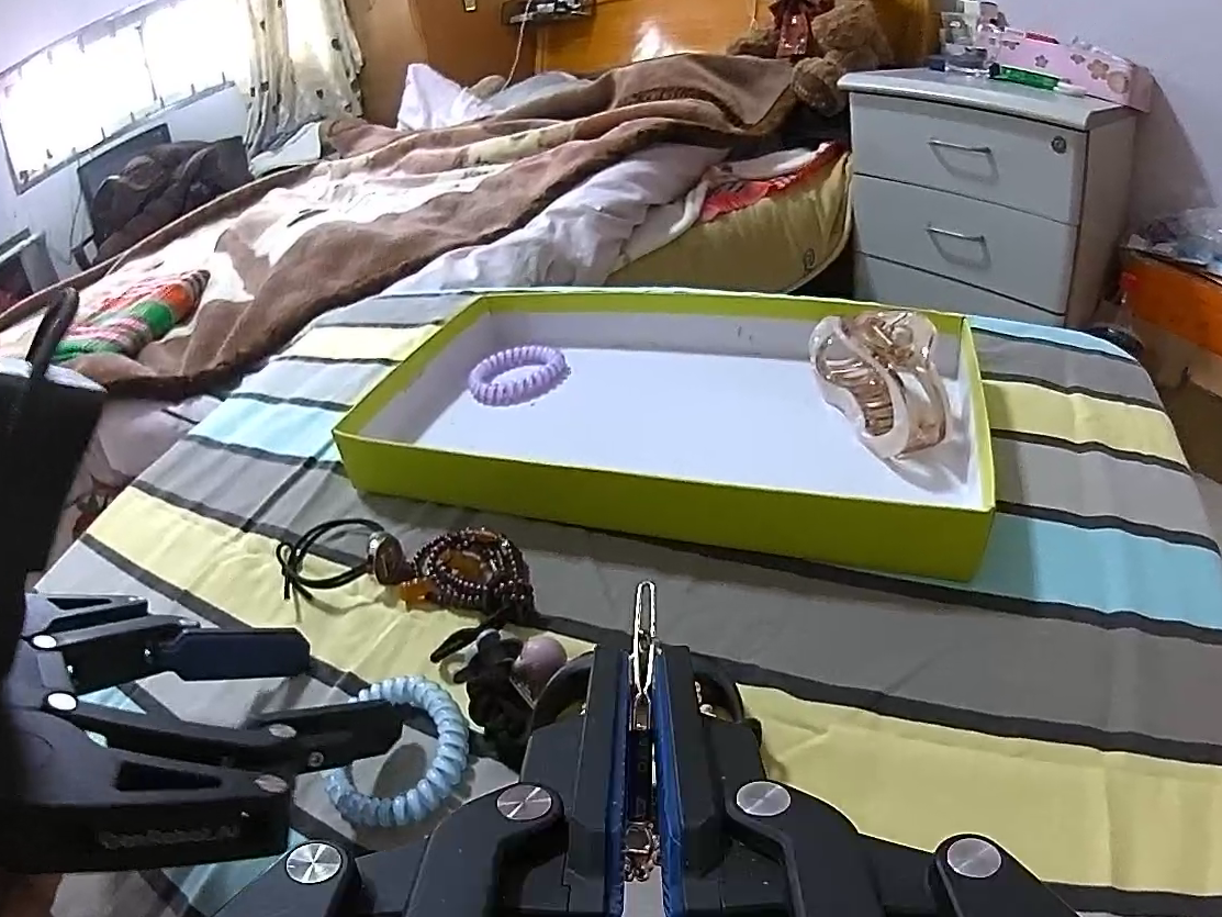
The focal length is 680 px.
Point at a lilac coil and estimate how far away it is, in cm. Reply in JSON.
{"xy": [518, 372], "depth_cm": 36.9}
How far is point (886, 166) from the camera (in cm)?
89.8
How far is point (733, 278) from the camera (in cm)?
94.5
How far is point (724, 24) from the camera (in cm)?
140.1
